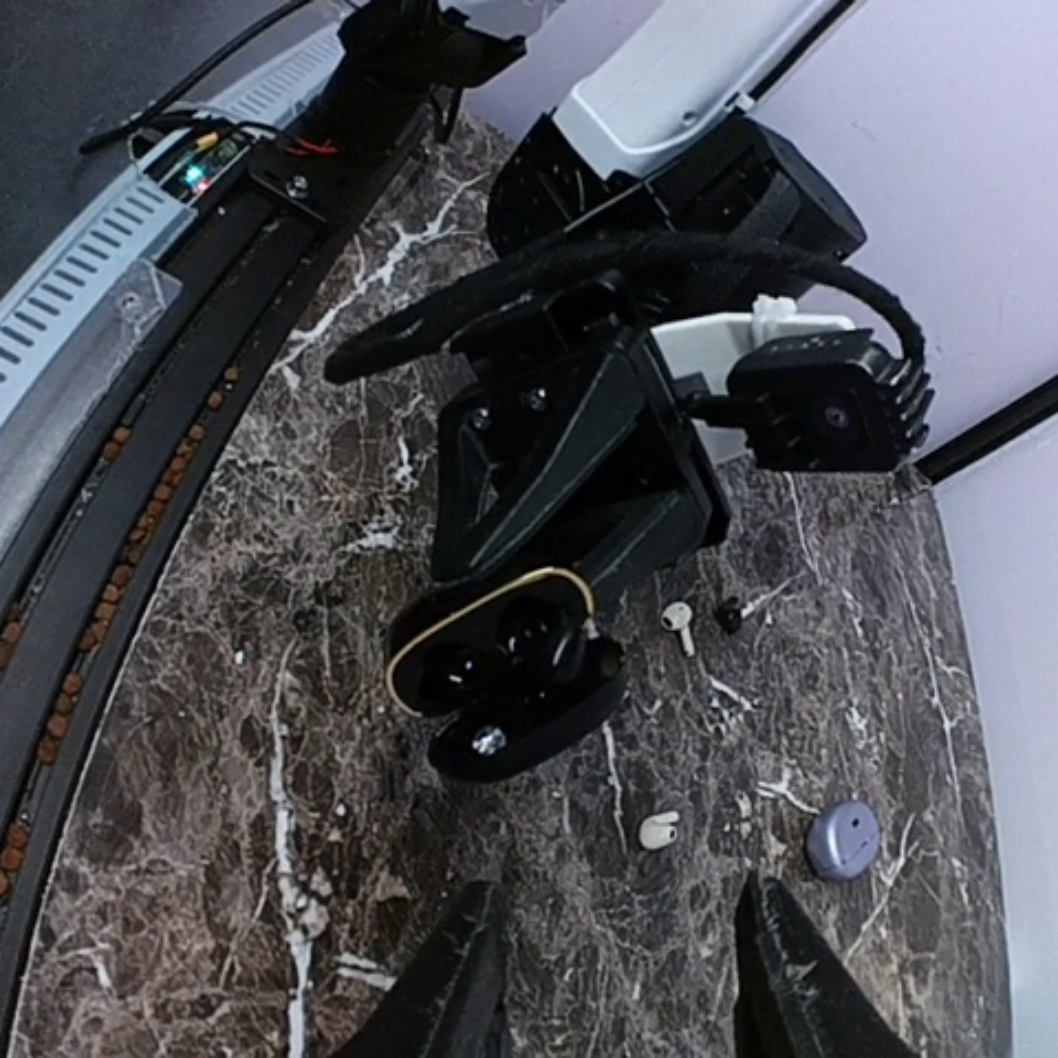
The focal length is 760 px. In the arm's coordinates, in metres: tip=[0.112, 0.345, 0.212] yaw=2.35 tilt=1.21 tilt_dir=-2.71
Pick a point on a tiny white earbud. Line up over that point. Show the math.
Tiny white earbud: pixel (657, 827)
Spot straight below the gripper: (240, 934)
Gap right in the image ≈ 0.188 m
Gap up in the image ≈ 0.076 m
Image right, in the arm's axes = (cos(yaw), sin(yaw)) = (cos(2.35), sin(2.35)) = (-0.703, 0.711)
Image up, in the arm's axes = (-sin(yaw), cos(yaw)) = (-0.711, -0.703)
Move = gap right × image right + gap up × image up = 0.188 × (-0.703, 0.711) + 0.076 × (-0.711, -0.703) = (-0.186, 0.080) m
Target = tip + move = (0.112, 0.345) + (-0.186, 0.080) = (-0.074, 0.425) m
Distance to move = √((-0.186)² + 0.080²) = 0.202 m
Lined up before moving (within 0.02 m)? 0.202 ≥ 0.02, so no
